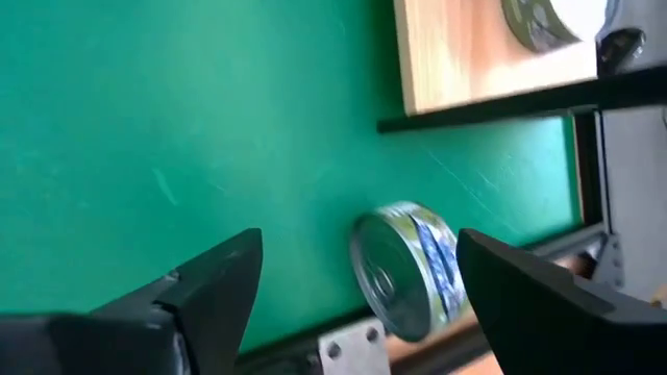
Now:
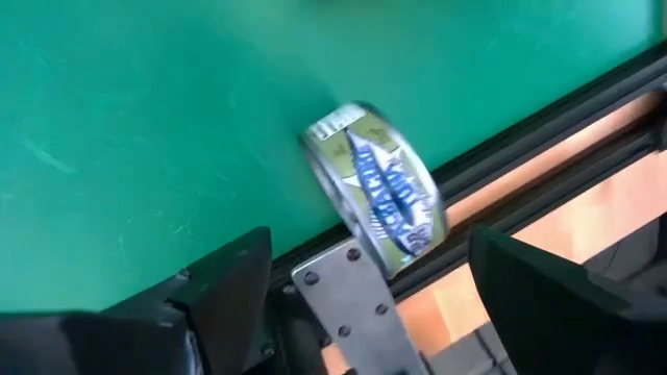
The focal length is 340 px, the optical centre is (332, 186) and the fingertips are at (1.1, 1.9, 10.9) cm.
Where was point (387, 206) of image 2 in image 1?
[440, 268]
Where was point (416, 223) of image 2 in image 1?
[457, 286]
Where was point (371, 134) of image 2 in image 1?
[427, 219]
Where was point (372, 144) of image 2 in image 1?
[429, 224]
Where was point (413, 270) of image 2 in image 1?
[423, 360]
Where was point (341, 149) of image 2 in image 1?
[408, 224]
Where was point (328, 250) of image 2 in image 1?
[354, 327]
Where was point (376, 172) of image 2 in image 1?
[433, 241]
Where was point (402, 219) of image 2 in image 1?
[447, 279]
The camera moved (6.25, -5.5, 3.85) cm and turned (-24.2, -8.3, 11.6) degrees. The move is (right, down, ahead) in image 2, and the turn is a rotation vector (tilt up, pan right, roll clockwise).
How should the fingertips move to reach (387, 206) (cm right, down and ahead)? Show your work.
Match in image 1: (440, 268)
Lens distortion: small
Without the rotation = (440, 268) rotated by (24.2, 8.3, -11.6) degrees = (498, 93)
Shift in y = 93 - 206 = -113 px
Pixels from centre = 93 - 186 = -93 px
Depth = (focal length · move down - pixels from centre · move ahead) / shift = (340 · (-5.5) - (-93) · 3.85) / (-113) = (-1870 - (-358.05)) / (-113) = -1511.95 / (-113) = 13.4 cm
Right of the camera = (x - centre x) · depth / focal length = (387 - 332) · 13.4 / 340 = 2.2 cm
Down from the camera = (y - centre y) · depth / focal length = (206 - 186) · 13.4 / 340 = 0.8 cm
From the fingertips = (right, down, depth) - fingertips = (2.2, 0.8, 13.4) - (1.1, 1.9, 10.9) = (1.1, -1.1, 2.5) cm
Would closing now pinch that exact spot? no
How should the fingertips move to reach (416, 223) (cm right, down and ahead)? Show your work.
Match in image 1: (457, 286)
Lens distortion: small
Without the rotation = (457, 286) rotated by (24.2, 8.3, -11.6) degrees = (518, 108)
Shift in y = 108 - 223 = -115 px
Pixels from centre = 108 - 186 = -78 px
Depth = (focal length · move down - pixels from centre · move ahead) / shift = (340 · (-5.5) - (-78) · 3.85) / (-115) = (-1870 - (-300.3)) / (-115) = -1569.7 / (-115) = 13.6 cm
Right of the camera = (x - centre x) · depth / focal length = (416 - 332) · 13.6 / 340 = 3.4 cm
Down from the camera = (y - centre y) · depth / focal length = (223 - 186) · 13.6 / 340 = 1.5 cm
From the fingertips = (right, down, depth) - fingertips = (3.4, 1.5, 13.6) - (1.1, 1.9, 10.9) = (2.3, -0.4, 2.7) cm
Would closing now pinch that exact spot? no
